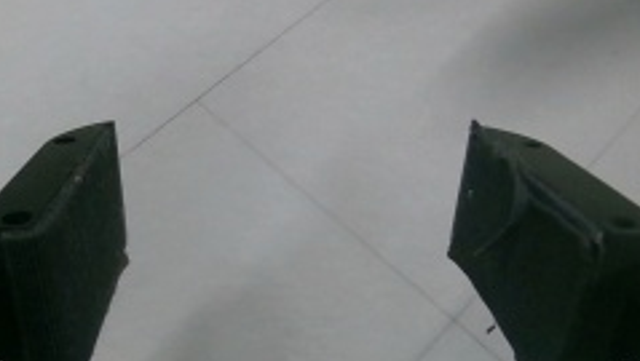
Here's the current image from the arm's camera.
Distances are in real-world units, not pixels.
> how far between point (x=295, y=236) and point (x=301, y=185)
0.6 inches
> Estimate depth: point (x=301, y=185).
6.0 inches
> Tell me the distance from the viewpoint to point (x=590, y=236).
3.1 inches
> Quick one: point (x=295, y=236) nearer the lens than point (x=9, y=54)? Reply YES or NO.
YES
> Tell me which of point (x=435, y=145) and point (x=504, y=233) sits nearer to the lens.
Point (x=504, y=233)
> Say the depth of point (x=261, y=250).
5.6 inches
